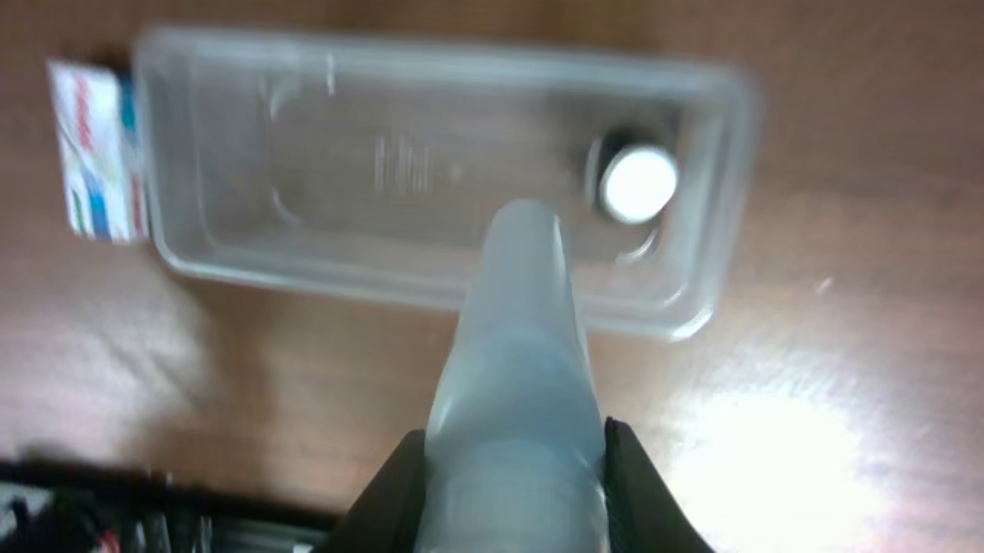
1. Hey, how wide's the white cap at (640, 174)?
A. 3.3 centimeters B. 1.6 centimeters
A.
